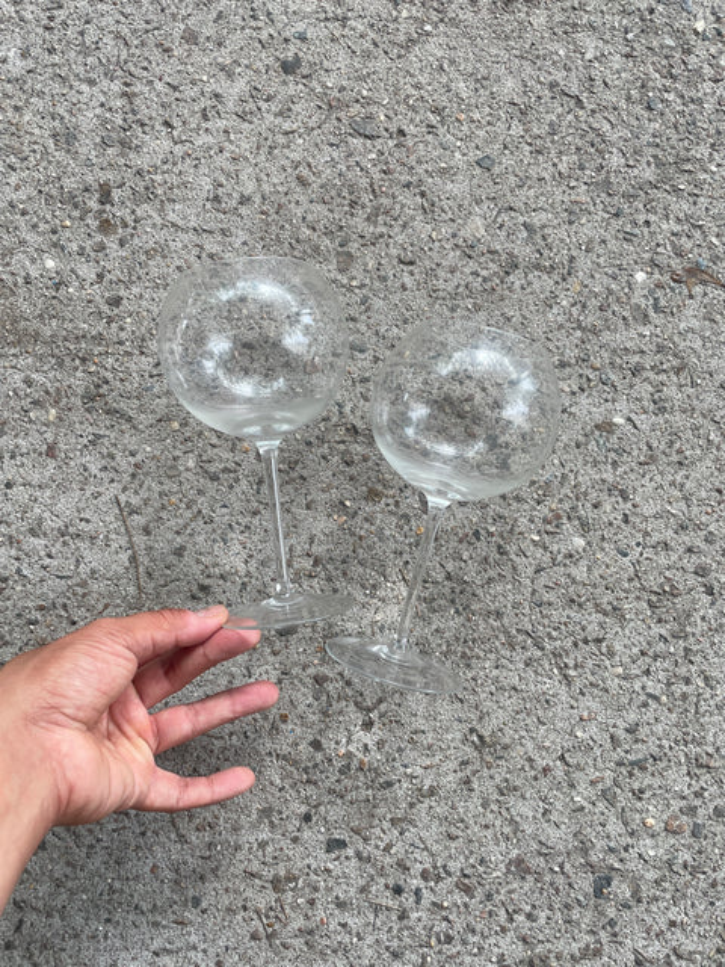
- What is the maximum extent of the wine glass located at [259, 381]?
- It's about 18.1 centimeters long.
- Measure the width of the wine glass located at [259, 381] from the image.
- Somewhere near 8.3 centimeters.
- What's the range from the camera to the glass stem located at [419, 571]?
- That's 65.2 centimeters.
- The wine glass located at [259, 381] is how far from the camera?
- It's roughly 61.2 centimeters from the lens.
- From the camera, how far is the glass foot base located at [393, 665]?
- It's 65.8 centimeters away.
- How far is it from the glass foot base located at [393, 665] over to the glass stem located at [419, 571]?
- ~5.2 centimeters
